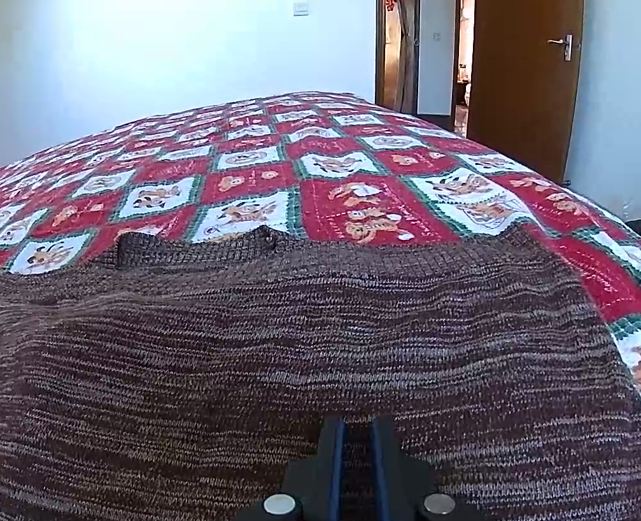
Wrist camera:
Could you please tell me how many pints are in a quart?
Two pints
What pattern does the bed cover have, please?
Checked squares with cartoon-like figures
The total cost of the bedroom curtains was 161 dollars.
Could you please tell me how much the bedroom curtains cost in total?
The bedroom curtains cost 161 dollars in total.
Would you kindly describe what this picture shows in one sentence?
A brown knitted sweater lies on a bed with a red, white and green cover, with gripper jaws in the foreground and a brown door standing open in the background.
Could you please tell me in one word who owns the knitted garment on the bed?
Unknown
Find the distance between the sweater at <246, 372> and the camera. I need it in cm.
13.4
